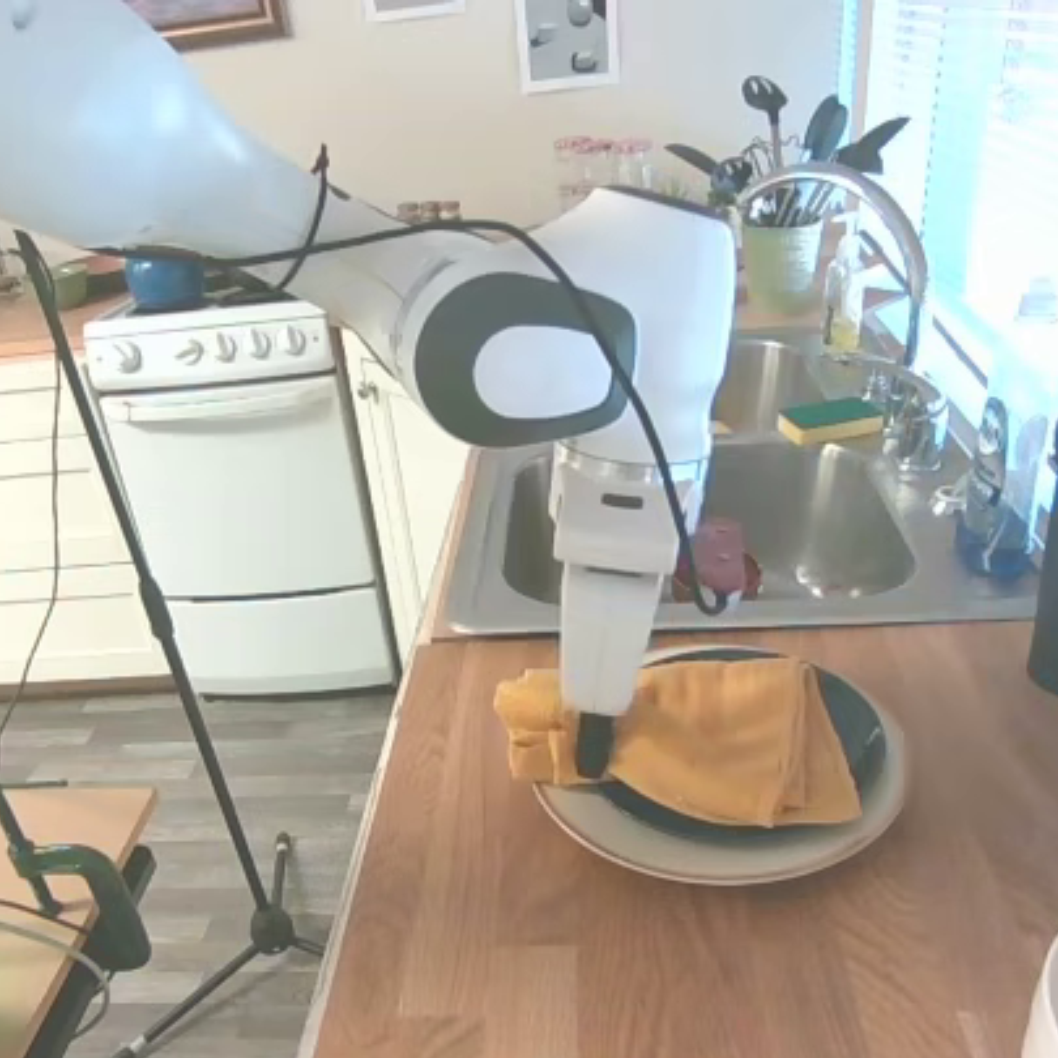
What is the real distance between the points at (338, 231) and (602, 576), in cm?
23.4
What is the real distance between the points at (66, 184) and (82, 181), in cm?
0.6
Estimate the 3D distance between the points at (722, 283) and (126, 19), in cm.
28.6
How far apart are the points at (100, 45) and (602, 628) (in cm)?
33.0
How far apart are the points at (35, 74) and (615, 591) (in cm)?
33.0
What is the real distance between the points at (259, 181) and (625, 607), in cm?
28.6
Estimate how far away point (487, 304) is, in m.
0.47
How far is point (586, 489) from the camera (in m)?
0.54
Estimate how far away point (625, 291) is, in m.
0.49
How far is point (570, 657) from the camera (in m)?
0.52
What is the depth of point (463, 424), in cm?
49.1
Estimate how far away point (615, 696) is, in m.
0.53
